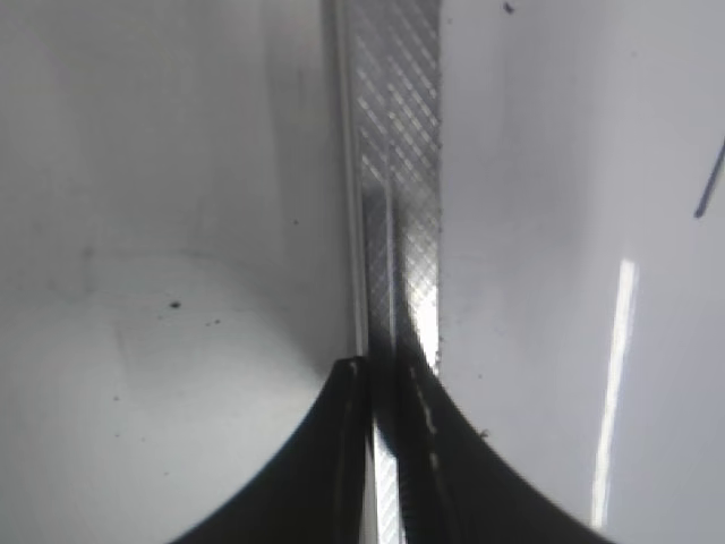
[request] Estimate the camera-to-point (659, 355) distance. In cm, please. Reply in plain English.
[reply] Approximately 13.9 cm.
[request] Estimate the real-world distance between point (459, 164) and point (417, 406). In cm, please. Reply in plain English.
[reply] Around 4.9 cm.
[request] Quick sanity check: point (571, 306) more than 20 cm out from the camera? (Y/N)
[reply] N
